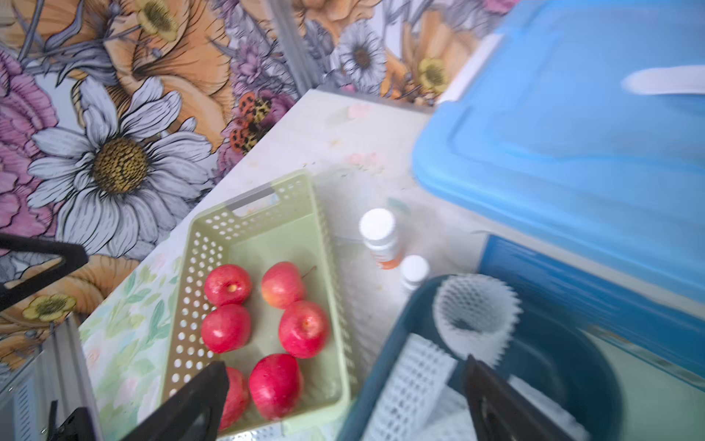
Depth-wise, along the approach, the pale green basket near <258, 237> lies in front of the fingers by 31.9 centimetres.
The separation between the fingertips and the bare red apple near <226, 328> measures 26.8 centimetres.
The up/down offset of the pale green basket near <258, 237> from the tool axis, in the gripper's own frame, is 11.7 centimetres down.
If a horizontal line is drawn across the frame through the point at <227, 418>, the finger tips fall above it.
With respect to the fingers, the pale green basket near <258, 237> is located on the left.
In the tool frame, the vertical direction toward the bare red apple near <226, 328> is down.
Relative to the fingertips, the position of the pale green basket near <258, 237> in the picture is higher.
